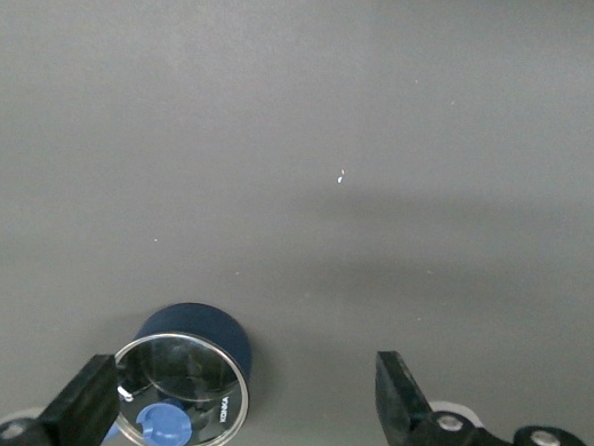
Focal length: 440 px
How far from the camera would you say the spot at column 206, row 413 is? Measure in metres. About 0.526 m.
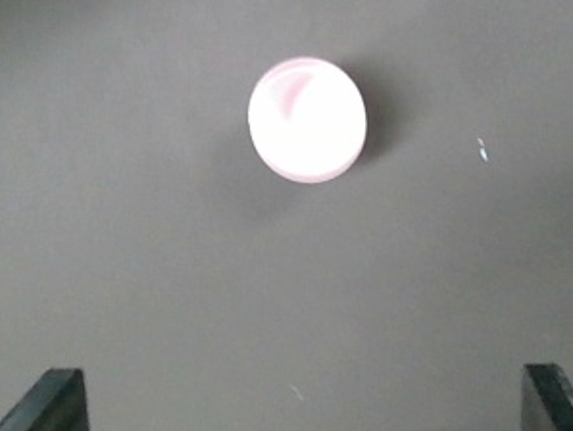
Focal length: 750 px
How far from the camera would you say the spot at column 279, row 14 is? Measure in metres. About 0.554 m.
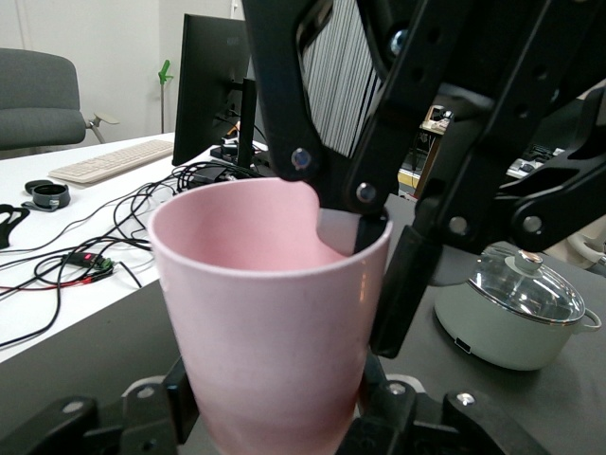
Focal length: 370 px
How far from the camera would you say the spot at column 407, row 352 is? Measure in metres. About 0.675 m.
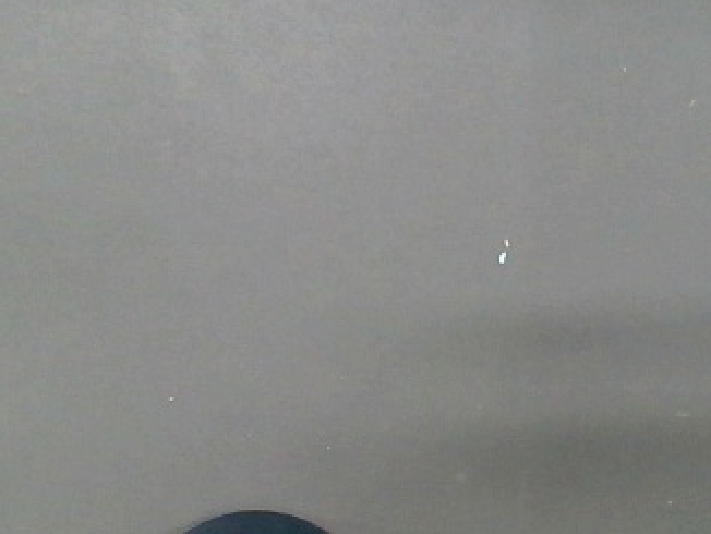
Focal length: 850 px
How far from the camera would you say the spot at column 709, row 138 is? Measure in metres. About 0.520 m.
